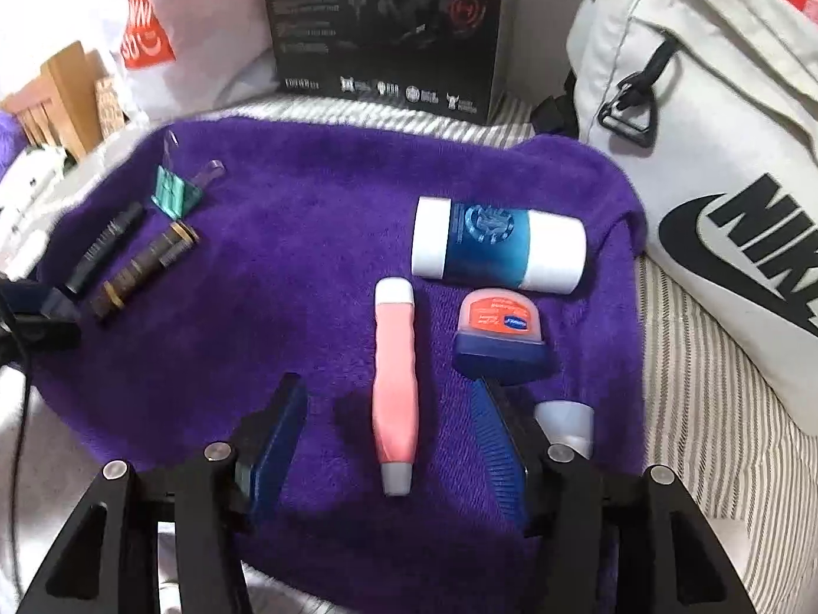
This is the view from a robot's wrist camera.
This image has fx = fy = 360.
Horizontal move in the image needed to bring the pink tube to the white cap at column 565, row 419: right.
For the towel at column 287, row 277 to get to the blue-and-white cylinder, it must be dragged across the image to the right.
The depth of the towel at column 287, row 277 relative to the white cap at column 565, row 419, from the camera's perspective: farther.
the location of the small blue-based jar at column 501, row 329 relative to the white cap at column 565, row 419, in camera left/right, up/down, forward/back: 0.7 inches to the left, 1.1 inches up and 0.9 inches forward
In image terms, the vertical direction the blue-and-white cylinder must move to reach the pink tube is down.
